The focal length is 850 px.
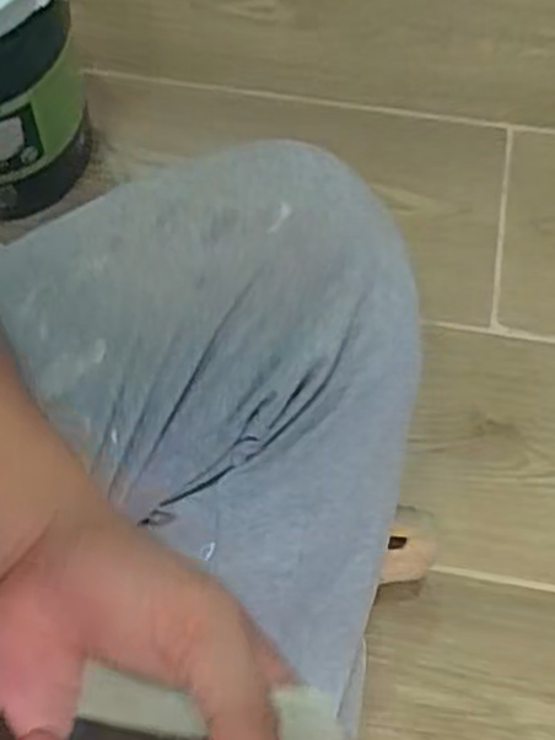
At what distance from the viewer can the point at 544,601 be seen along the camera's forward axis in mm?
641

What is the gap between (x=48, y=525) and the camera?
27.2cm

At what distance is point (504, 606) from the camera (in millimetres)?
639

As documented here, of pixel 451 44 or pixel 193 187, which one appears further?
pixel 451 44

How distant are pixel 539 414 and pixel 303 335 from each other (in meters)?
0.367

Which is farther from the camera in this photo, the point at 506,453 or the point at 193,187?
the point at 506,453

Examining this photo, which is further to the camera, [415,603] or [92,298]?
[415,603]

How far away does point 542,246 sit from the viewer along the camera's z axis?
0.769 metres

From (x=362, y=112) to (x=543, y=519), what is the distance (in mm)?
398

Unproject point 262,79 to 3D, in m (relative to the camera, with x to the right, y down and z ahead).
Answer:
(-0.018, -0.267, 0.824)

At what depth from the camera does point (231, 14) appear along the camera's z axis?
85.0 cm

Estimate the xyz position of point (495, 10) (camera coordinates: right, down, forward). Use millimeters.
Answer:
(199, -332, 866)

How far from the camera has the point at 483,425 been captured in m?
0.692

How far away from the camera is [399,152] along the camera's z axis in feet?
2.596

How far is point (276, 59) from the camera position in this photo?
841 millimetres

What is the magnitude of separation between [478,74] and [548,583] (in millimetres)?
463

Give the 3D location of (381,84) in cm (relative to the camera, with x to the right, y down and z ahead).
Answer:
(9.2, -26.0, 83.0)

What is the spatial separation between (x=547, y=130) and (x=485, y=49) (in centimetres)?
10.7

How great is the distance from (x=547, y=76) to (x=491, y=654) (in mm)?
519

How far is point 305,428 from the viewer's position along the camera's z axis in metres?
0.409

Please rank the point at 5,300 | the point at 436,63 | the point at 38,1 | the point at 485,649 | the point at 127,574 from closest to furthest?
the point at 127,574 < the point at 5,300 < the point at 38,1 < the point at 485,649 < the point at 436,63

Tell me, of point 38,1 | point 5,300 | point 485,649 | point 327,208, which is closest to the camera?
point 327,208

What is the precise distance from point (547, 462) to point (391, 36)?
1.411 feet
